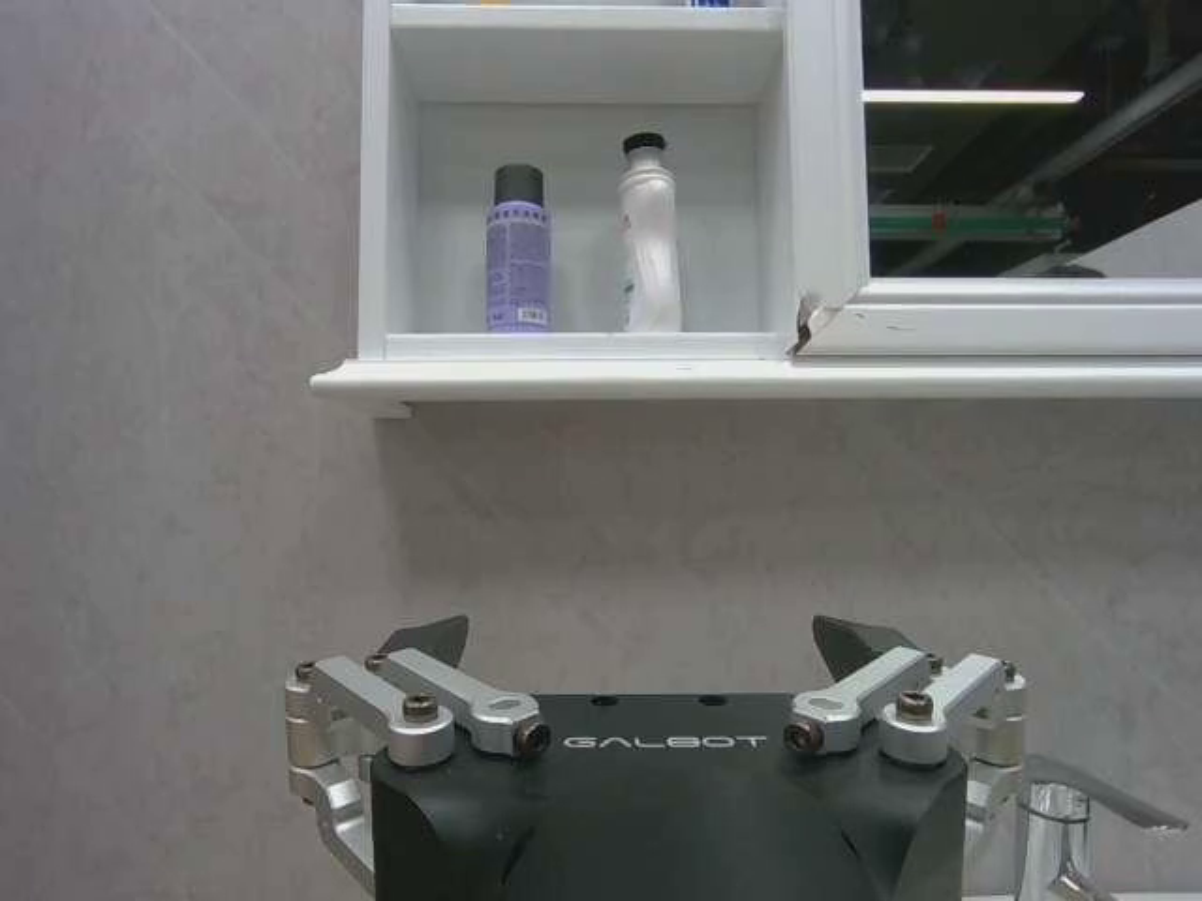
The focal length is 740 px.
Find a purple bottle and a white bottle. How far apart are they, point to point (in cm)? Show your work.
Purple bottle: pixel (519, 224), depth ≈ 49.1 cm
White bottle: pixel (648, 186), depth ≈ 50.4 cm
Offset across the image ≈ 9.2 cm
Depth offset = 50.4 - 49.1 = 1.3 cm
Straight-line distance = √(offset across the image² + depth offset²) = √(9.2² + 1.3²) = 9.3 cm
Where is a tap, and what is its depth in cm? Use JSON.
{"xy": [1054, 815], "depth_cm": 46.4}
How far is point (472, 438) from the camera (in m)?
0.567
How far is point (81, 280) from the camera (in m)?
0.571
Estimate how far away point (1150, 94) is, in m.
0.508
